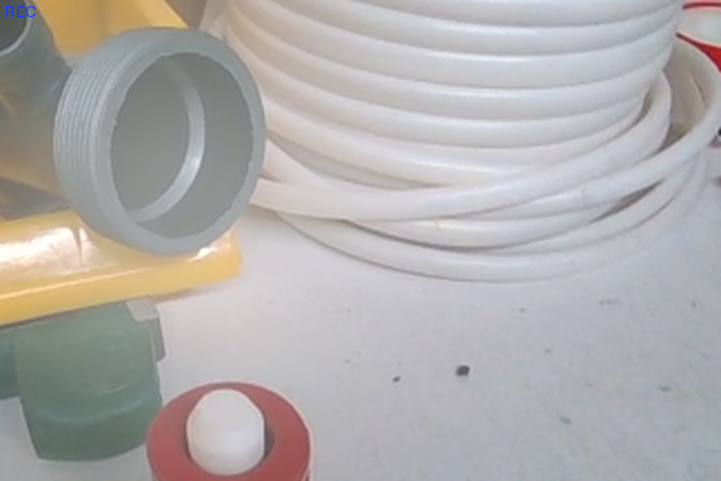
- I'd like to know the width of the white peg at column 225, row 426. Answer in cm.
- 1.3 centimetres.
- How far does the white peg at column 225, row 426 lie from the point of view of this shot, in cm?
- 14.9 centimetres.
